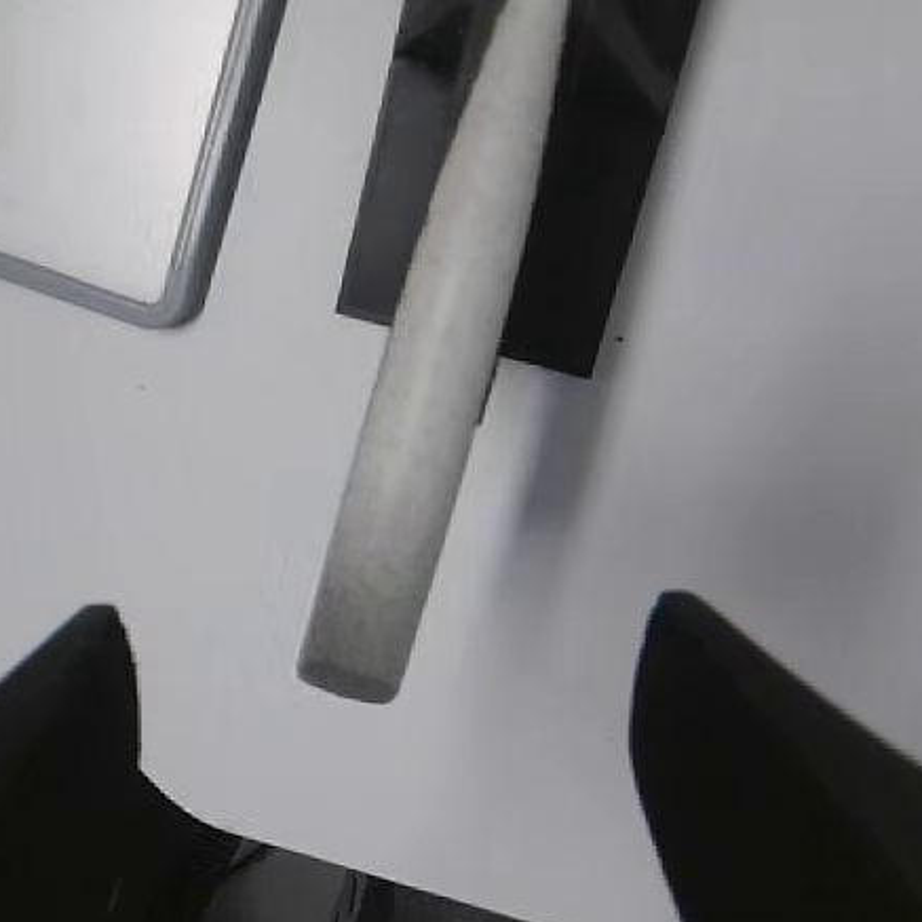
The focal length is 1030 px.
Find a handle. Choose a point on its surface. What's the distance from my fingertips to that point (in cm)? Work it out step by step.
Where the fingertips would meet: pixel (388, 684), depth ~ 12.1 cm
Handle: pixel (439, 363), depth ~ 16.4 cm
Forward = object depth - fingertip depth = 16.4 - 12.1 = 4.3 cm
Right of the fingertips ~ 0.8 cm
Down from the fingertips ~ -4.2 cm
Distance = sqrt(forward**2 + right**2 + down**2) = sqrt(4.3**2 + 0.8**2 + (-4.2)**2) = 6.1 cm
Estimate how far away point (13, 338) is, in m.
0.323
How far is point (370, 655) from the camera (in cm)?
17.0
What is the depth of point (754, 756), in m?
0.088
